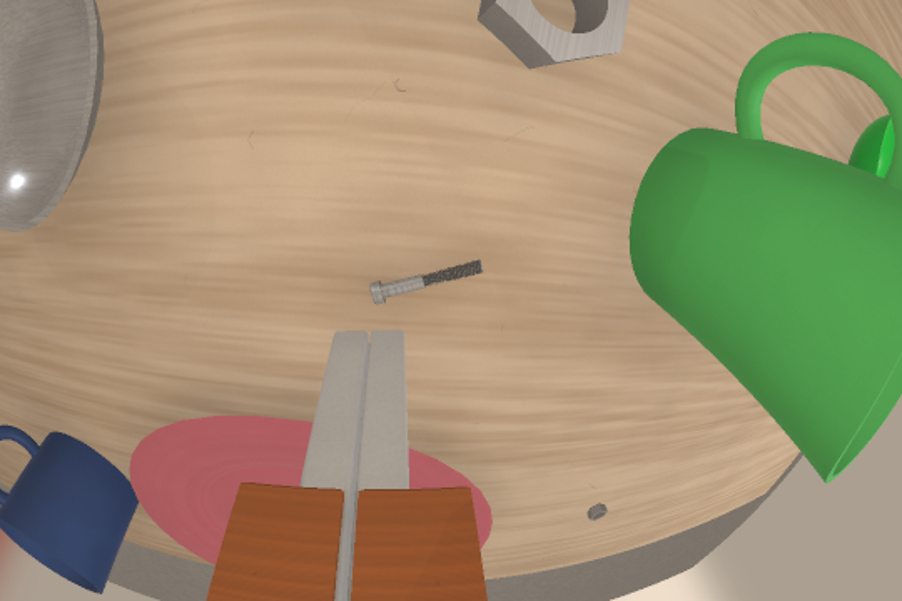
**Question:** Robot, is the mug at pixel (62,505) under 100 mm from your finger tips?
**Answer:** no

**Question:** The gripper must shift which way to line up with the mug at pixel (769,261), left or right?
**Answer:** right

**Question:** What is the two-direction offset between the gripper axis and pixel (263,379)?
**Answer:** left: 48 mm, down: 34 mm

**Question:** Sideways and up-down adjustment to point the claw at the nut at pixel (552,42)?
**Answer:** right: 49 mm, up: 88 mm

**Question:** How far are you from the bolt at pixel (421,279)? Measure from the fingertips.
**Answer:** 27 mm

**Question:** how much to nudge the hand left or right for the bowl at pixel (42,112)
**Answer:** left: 128 mm

**Question:** The nut at pixel (597,511) right of the gripper?
**Answer:** yes

**Question:** Sideways and up-down adjustment to point the claw at pixel (558,379)?
**Answer:** right: 80 mm, down: 40 mm

